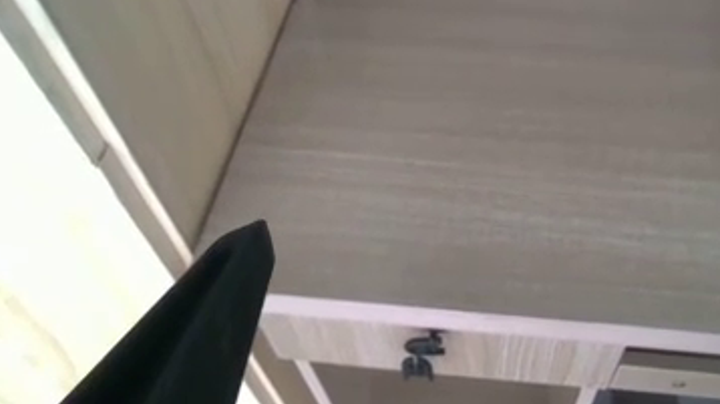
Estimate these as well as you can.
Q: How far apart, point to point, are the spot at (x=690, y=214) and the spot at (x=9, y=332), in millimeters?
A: 578 mm
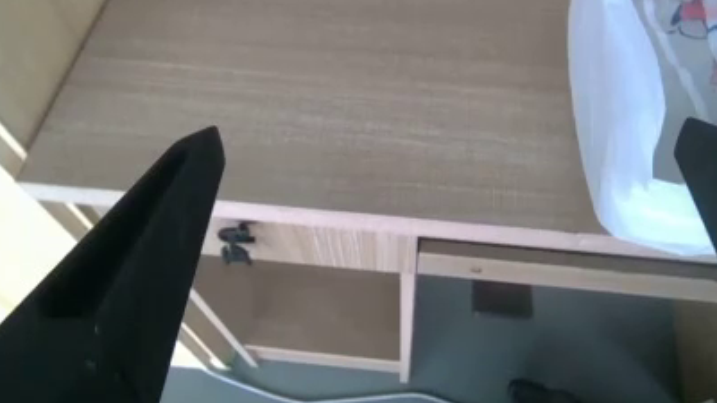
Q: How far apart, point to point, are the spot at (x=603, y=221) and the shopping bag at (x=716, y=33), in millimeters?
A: 248 mm
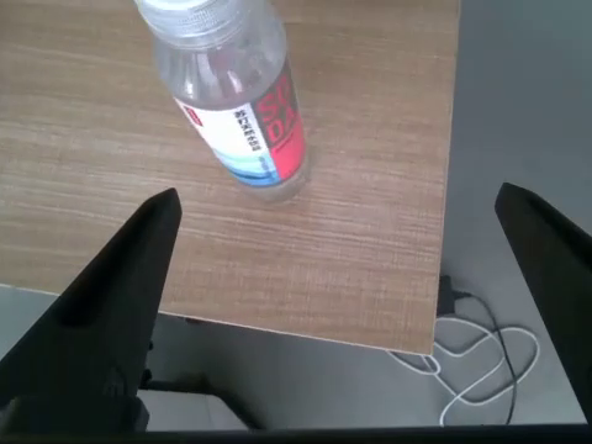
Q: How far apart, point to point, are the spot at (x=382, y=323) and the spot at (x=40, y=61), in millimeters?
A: 371 mm
